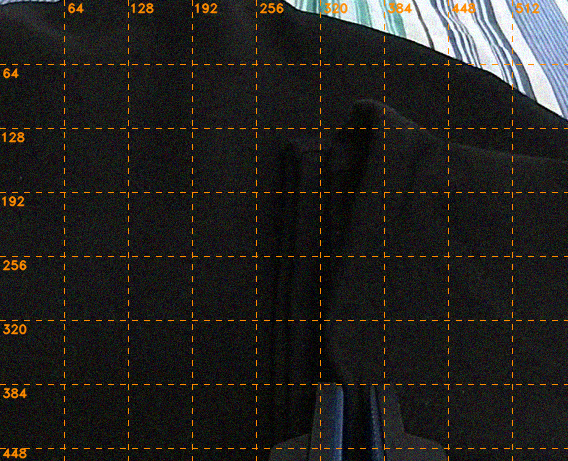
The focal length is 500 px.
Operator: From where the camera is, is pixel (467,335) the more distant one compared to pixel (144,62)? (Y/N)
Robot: N
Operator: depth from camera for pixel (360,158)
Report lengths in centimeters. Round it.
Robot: Its depth is about 15 centimeters.
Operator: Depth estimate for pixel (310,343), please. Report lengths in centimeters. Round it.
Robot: About 12 centimeters from the camera.
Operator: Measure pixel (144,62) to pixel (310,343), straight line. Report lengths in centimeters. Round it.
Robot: Straight line: 11 centimeters.
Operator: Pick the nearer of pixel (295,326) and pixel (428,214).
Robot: Pixel (295,326) is in front.
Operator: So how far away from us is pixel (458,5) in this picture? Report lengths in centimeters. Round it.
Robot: Looks like 27 centimeters.
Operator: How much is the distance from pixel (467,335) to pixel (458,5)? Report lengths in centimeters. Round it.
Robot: approx 23 centimeters
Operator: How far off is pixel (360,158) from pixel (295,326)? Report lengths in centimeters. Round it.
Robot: roughly 6 centimeters
